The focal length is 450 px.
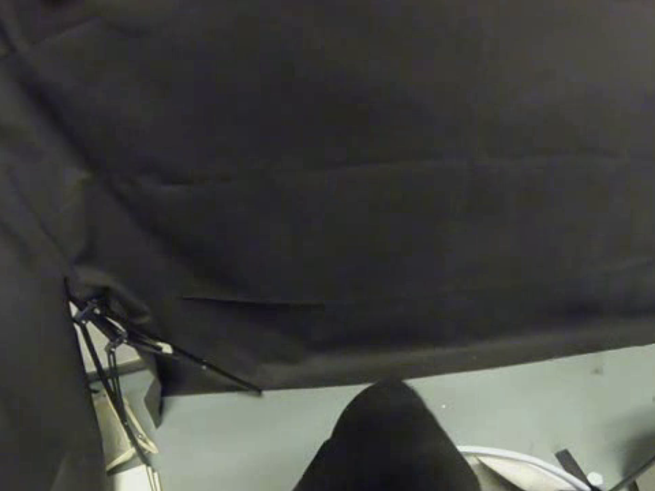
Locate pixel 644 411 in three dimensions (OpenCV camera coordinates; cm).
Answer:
(88.2, 47.3, 88.9)

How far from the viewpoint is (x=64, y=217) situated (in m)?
0.720

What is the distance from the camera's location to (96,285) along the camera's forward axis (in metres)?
0.798

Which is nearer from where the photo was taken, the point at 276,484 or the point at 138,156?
the point at 138,156

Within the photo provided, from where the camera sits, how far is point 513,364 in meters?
1.074

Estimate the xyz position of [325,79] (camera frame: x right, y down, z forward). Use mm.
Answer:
(-8, -270, 582)

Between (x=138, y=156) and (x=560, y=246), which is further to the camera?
(x=560, y=246)

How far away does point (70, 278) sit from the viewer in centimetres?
74.4

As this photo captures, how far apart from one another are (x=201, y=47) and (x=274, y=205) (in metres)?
0.330

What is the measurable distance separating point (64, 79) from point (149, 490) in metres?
0.980

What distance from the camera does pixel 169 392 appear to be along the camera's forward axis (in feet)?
3.556

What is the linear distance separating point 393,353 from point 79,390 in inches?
29.25

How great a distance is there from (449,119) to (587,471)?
0.953 meters

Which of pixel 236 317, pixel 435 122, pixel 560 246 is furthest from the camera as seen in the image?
pixel 236 317

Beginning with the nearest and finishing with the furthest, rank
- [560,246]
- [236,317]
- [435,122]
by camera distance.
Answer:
1. [435,122]
2. [560,246]
3. [236,317]

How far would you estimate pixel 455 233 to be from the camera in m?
0.790

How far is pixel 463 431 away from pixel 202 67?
1020mm

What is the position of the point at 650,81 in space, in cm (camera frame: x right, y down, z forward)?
(51.4, -36.0, 54.1)

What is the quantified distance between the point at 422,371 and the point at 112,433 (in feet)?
2.632

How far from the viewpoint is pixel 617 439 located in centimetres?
83.6

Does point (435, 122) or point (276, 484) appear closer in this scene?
point (435, 122)

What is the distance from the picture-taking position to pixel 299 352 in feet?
3.380

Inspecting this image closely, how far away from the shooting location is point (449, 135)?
2.128 ft
